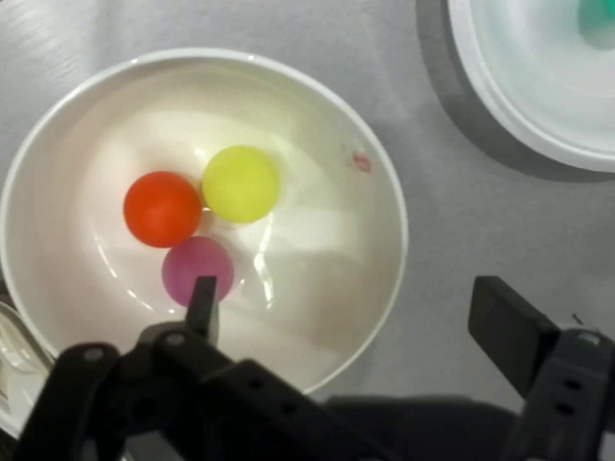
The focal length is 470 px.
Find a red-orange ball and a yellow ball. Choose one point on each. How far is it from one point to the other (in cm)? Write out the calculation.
Red-orange ball: at (162, 202), depth ≈ 22.5 cm
Yellow ball: at (241, 178), depth ≈ 22.4 cm
Difference across the image ≈ 4.0 cm
Depth difference = 22.5 - 22.4 = 0.1 cm
Total distance = √(difference across the image² + depth difference²) = √(4.0² + 0.1²) = 4.0 cm
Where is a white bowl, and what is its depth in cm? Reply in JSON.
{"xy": [182, 103], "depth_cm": 23.0}
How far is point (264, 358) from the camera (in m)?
0.251
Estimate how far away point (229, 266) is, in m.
0.247
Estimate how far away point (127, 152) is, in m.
0.236
